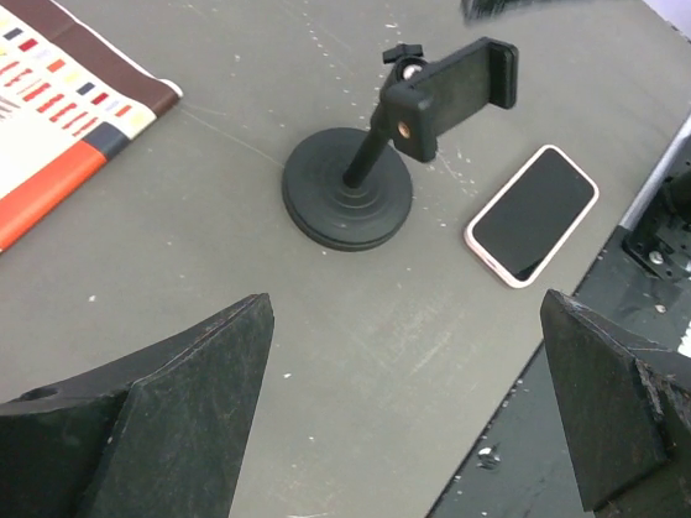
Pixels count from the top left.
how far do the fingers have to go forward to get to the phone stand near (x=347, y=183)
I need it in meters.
0.215 metres from the fingertips.
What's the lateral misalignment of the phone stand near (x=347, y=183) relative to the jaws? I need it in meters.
Best guess: 0.048 metres left.
